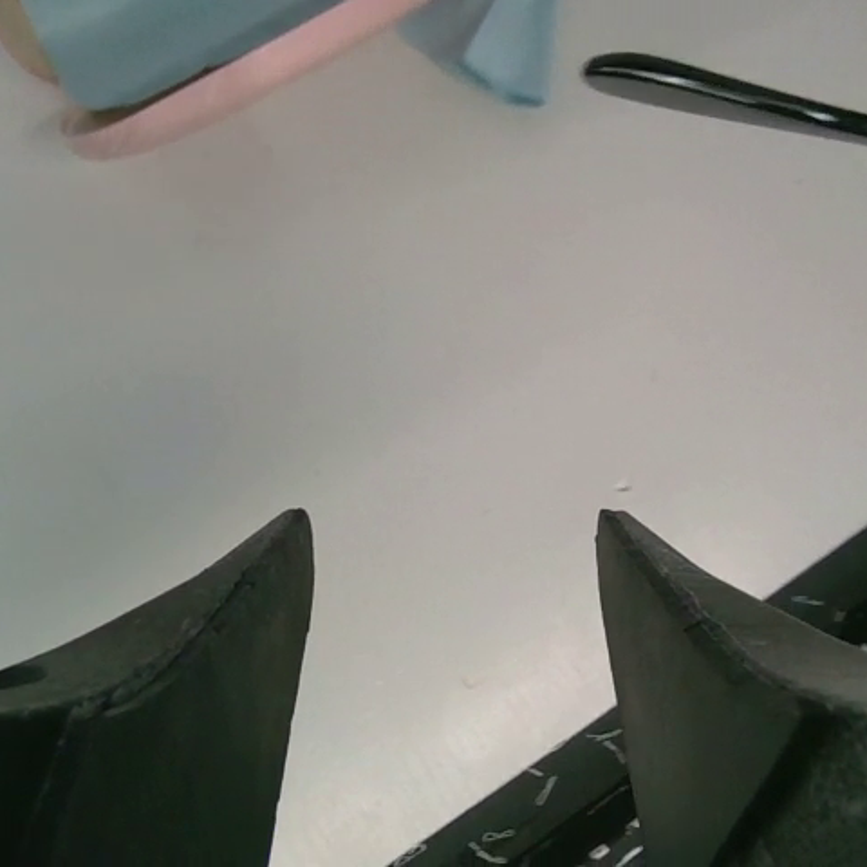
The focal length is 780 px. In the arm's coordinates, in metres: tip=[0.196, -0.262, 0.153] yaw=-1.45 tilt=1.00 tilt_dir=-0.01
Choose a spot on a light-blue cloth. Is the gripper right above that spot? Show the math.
Light-blue cloth: at (488, 37)
Going straight down, the gripper lands at: (384, 527)
Error right in the image ≈ 0.036 m
Error up in the image ≈ 0.182 m
Image right, in the arm's axes = (cos(yaw), sin(yaw)) = (cos(-1.45), sin(-1.45)) = (0.121, -0.993)
Image up, in the arm's axes = (-sin(yaw), cos(yaw)) = (0.993, 0.121)
Move = error right * image right + error up * image up = 0.036 * (0.121, -0.993) + 0.182 * (0.993, 0.121) = (0.185, -0.014) m
Goal = tip + move = (0.196, -0.262) + (0.185, -0.014) = (0.381, -0.276) m
Distance to move = sqrt(0.185^2 + (-0.014)^2) = 0.186 m
Lined up (within 0.02 m)? 0.186 >= 0.02, so no
